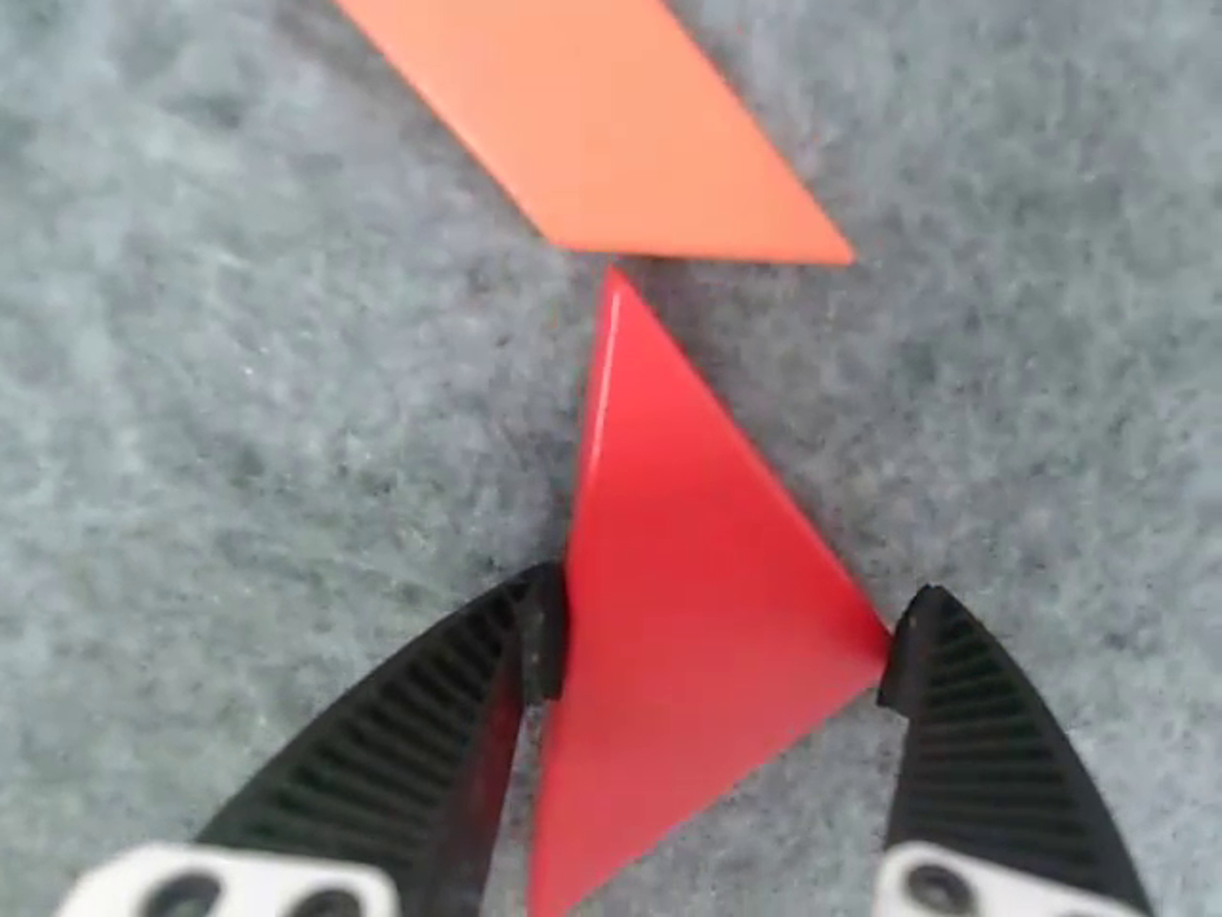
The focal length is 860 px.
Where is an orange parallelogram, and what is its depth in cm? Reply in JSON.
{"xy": [602, 125], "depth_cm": 9.4}
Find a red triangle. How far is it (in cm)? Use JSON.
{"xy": [688, 575], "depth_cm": 11.2}
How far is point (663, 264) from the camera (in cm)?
10.9
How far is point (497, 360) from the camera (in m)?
0.11
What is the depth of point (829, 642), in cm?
11.8
